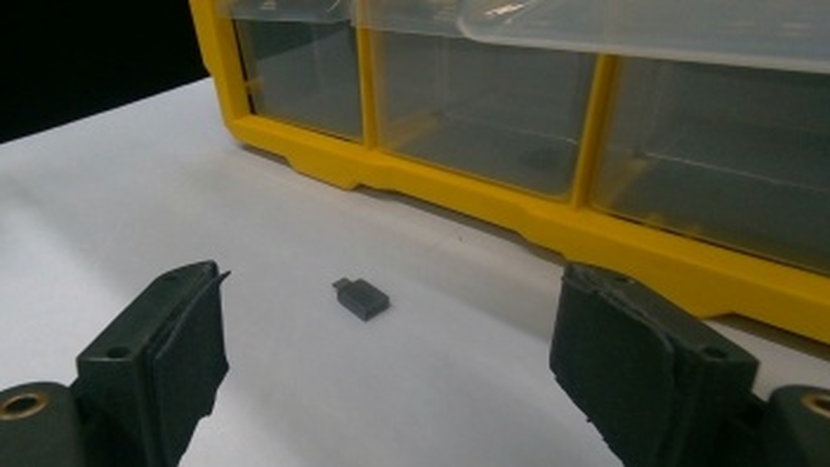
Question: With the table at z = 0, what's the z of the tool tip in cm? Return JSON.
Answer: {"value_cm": 6.9}

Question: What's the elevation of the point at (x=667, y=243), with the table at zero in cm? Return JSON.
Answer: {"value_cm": 2.7}

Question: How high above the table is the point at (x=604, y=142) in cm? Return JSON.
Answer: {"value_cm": 5.7}

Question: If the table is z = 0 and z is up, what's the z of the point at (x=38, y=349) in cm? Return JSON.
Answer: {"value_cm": 0.0}

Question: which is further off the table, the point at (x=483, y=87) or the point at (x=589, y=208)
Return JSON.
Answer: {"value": "point at (x=483, y=87)"}

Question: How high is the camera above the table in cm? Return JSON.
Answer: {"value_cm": 14.2}

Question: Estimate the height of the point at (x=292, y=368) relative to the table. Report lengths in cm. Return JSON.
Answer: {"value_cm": 0.0}

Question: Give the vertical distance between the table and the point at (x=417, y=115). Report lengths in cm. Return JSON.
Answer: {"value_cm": 5.1}

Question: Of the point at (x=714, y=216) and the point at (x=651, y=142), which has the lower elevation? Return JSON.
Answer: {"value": "point at (x=714, y=216)"}

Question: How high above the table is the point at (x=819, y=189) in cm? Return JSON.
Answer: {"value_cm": 5.6}

